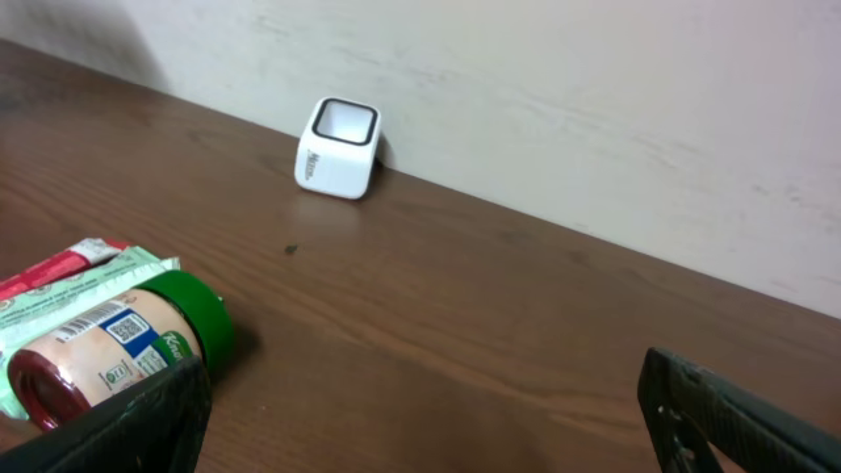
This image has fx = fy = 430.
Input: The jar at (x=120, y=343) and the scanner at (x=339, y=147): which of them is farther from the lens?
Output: scanner
